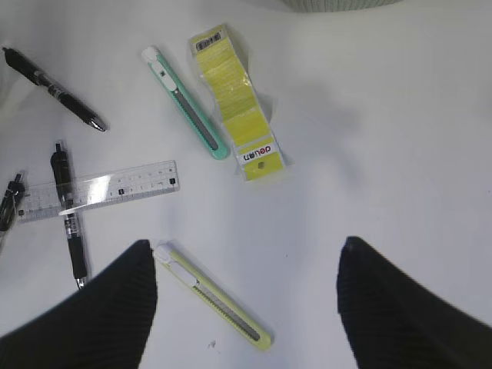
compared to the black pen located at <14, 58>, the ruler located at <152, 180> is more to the right in this shot.
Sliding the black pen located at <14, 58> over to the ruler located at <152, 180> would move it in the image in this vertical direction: down.
